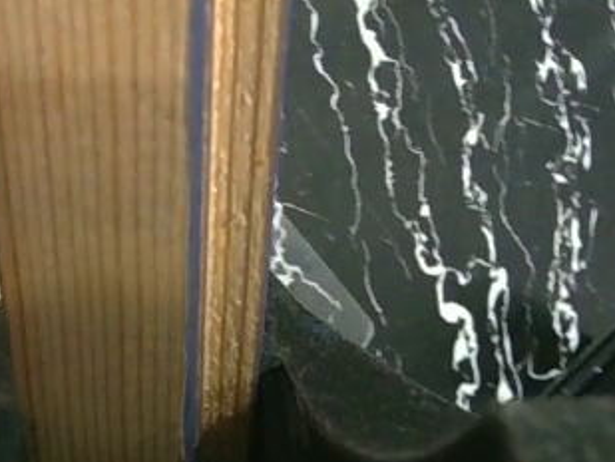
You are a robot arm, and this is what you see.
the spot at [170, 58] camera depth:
0.06 metres
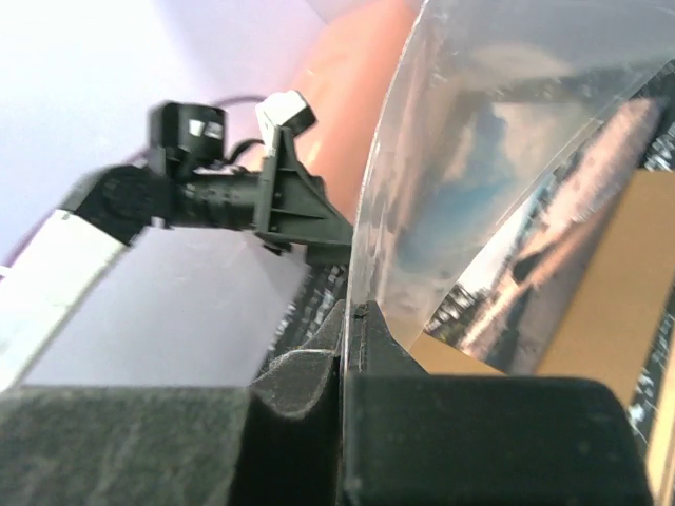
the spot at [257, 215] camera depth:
0.39 metres
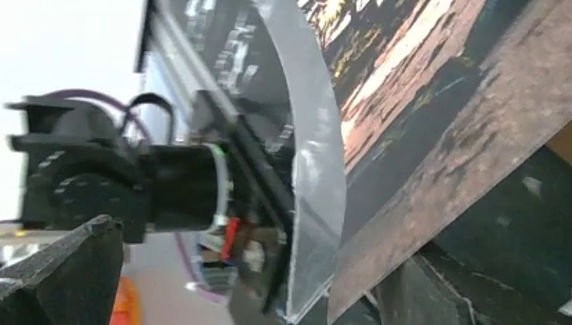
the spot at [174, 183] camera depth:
0.39 metres
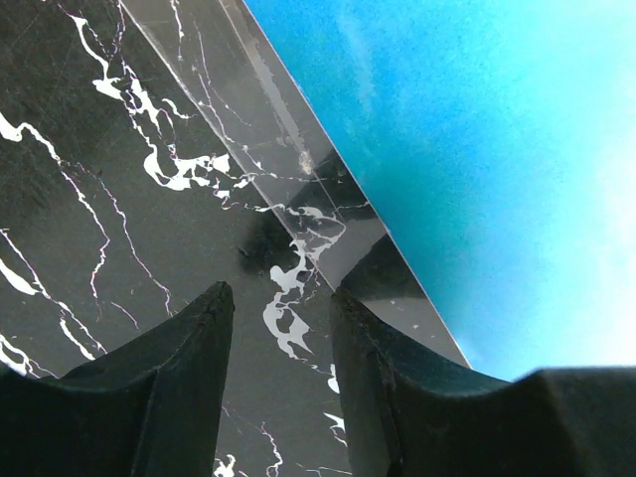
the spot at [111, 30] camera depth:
0.12 metres
